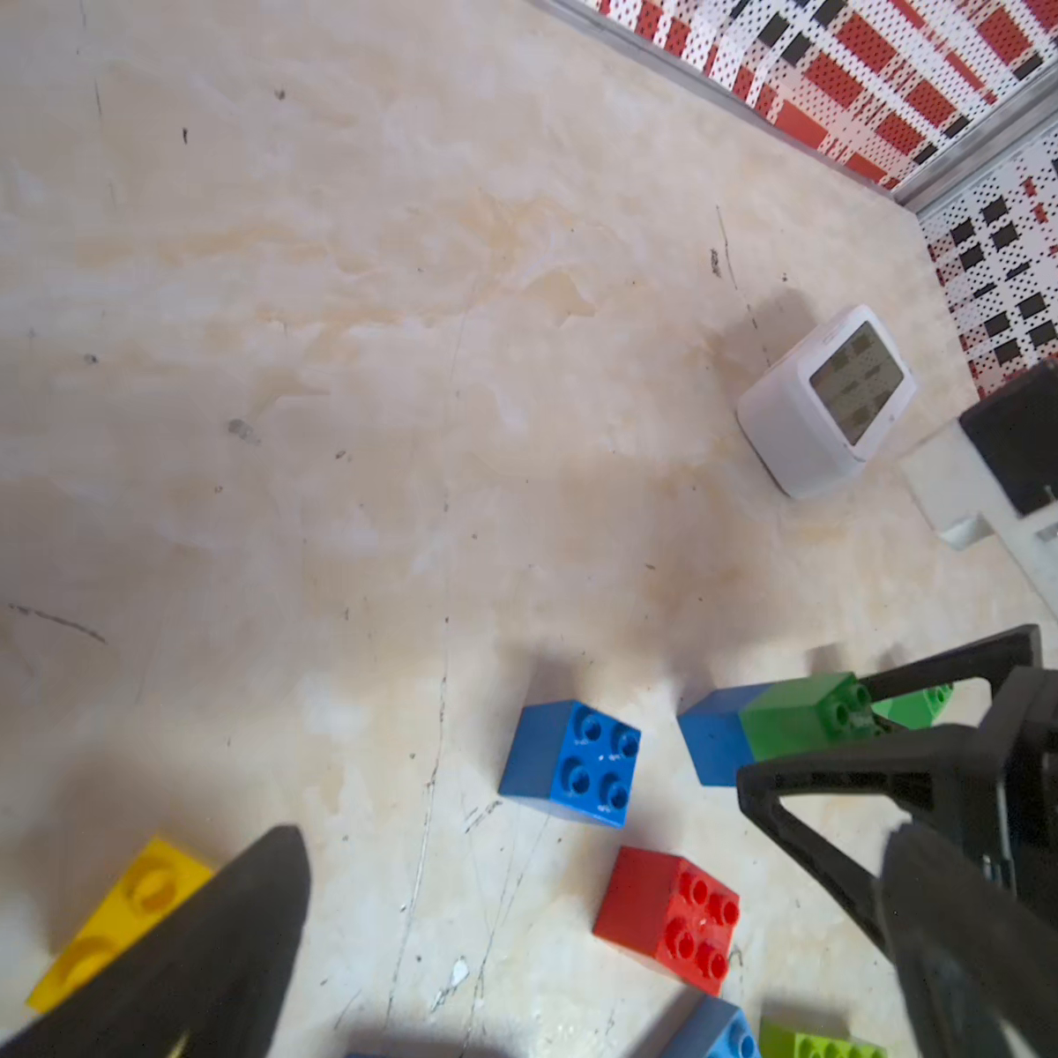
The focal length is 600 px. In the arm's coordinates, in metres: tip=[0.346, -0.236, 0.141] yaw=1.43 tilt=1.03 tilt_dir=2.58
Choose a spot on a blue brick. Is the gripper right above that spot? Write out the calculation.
Blue brick: at (569, 765)
Spot straight below the gripper: (366, 835)
Offset right in the picture ≈ 0.052 m
Offset up in the picture ≈ 0.019 m
Picture right, in the arm's axes = (cos(yaw), sin(yaw)) = (cos(1.43), sin(1.43)) = (0.140, 0.990)
Picture up, in the arm's axes = (-sin(yaw), cos(yaw)) = (-0.990, 0.140)
Move = offset right * picture right + offset up * picture up = 0.052 * (0.140, 0.990) + 0.019 * (-0.990, 0.140) = (-0.012, 0.054) m
Target = tip + move = (0.346, -0.236) + (-0.012, 0.054) = (0.334, -0.182) m
Length of the move = sqrt((-0.012)^2 + 0.054^2) = 0.055 m
Lined up (within 0.02 m)? 0.055 >= 0.02, so no
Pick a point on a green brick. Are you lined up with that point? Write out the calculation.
Green brick: at (810, 714)
Spot straight below the gripper: (366, 835)
Offset right in the picture ≈ 0.136 m
Offset up in the picture ≈ 0.037 m
Picture right, in the arm's axes = (cos(yaw), sin(yaw)) = (cos(1.43), sin(1.43)) = (0.140, 0.990)
Picture up, in the arm's axes = (-sin(yaw), cos(yaw)) = (-0.990, 0.140)
Move = offset right * picture right + offset up * picture up = 0.136 * (0.140, 0.990) + 0.037 * (-0.990, 0.140) = (-0.018, 0.140) m
Target = tip + move = (0.346, -0.236) + (-0.018, 0.140) = (0.328, -0.096) m
Length of the move = sqrt((-0.018)^2 + 0.140^2) = 0.141 m
Lined up (within 0.02 m)? 0.141 >= 0.02, so no
